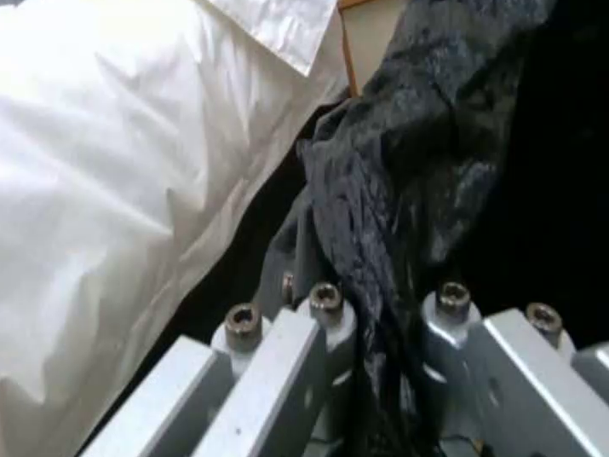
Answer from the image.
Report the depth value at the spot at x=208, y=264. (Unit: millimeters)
476 mm.
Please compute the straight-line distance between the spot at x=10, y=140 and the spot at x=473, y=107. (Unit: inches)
12 in.
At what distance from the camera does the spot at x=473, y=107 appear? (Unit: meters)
0.11 m.
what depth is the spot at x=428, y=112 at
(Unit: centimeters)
11 cm.
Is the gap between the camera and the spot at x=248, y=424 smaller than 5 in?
Yep.
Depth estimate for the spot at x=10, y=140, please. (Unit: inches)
12 in.
